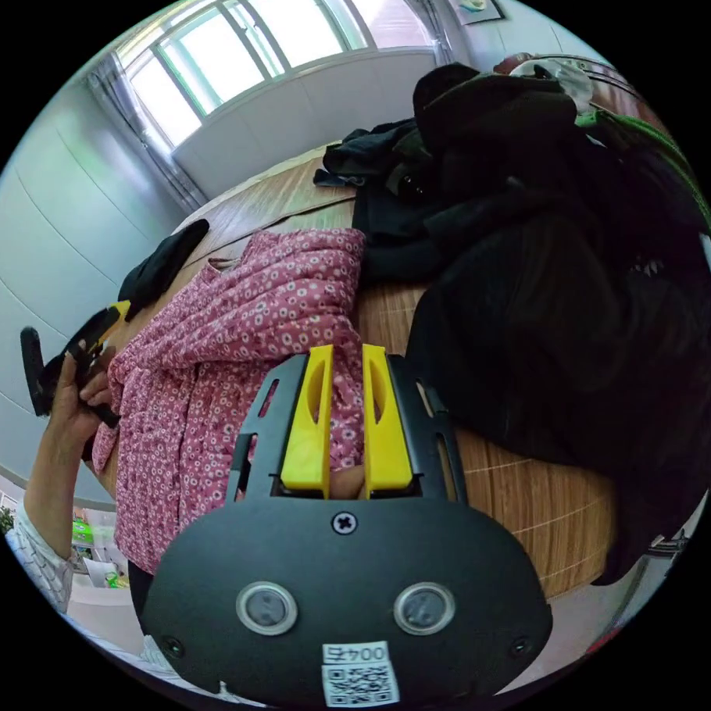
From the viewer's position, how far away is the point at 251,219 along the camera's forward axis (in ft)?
2.046

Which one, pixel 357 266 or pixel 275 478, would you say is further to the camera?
pixel 357 266

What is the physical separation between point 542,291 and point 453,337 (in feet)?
0.338

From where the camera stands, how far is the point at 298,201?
57.0 centimetres

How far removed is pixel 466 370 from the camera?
0.211 metres

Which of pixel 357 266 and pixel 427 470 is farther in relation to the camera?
pixel 357 266

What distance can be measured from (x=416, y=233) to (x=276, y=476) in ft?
1.215

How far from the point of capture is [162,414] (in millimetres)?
300

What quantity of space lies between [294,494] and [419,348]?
0.711 feet

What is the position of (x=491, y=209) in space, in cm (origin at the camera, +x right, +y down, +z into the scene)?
(15.0, -16.0, 18.3)

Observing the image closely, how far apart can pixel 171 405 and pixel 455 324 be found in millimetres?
460

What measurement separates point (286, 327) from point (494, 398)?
0.228 meters

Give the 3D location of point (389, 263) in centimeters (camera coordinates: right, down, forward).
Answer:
(5.3, -14.2, 32.2)

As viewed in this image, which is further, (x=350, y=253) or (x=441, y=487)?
(x=350, y=253)

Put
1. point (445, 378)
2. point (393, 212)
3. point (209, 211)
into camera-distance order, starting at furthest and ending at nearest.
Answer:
point (209, 211) > point (393, 212) > point (445, 378)

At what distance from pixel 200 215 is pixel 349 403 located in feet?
5.245

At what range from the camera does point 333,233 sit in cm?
30.0

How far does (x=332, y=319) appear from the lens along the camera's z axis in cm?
22.9

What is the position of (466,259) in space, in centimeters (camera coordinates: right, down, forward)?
(12.2, -10.6, 21.2)

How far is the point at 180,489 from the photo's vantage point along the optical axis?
0.229 meters

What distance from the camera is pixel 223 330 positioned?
0.249m

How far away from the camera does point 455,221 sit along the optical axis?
221 millimetres

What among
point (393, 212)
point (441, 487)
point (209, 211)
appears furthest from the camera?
point (209, 211)
